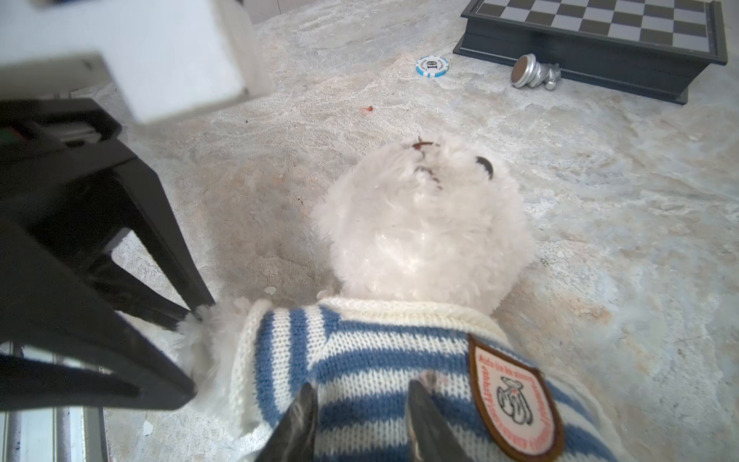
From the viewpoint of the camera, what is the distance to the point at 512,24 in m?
0.29

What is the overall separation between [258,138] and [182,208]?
0.350 feet

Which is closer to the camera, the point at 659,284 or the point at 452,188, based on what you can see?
the point at 452,188

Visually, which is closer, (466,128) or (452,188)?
(452,188)

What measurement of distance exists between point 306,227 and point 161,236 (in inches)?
5.13

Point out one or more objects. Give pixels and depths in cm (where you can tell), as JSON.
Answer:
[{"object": "teddy bear", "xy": [423, 223], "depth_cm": 11.4}, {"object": "badge", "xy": [516, 395]}, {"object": "chessboard", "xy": [599, 24], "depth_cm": 28.0}]

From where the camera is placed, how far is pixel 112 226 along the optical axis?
10.6cm

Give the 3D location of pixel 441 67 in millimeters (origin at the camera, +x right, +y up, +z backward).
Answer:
(107, 212, -325)

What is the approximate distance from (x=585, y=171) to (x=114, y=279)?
13.99 inches

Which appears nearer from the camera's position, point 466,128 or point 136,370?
point 136,370

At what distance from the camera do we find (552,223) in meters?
0.22

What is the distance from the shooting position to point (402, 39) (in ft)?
1.21

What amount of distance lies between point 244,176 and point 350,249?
0.634ft

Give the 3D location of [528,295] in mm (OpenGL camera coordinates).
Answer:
(128, -33, -192)

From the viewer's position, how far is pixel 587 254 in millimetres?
203

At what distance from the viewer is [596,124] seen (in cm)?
26.6

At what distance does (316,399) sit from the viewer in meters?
0.08

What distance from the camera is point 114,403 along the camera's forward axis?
9.5 cm
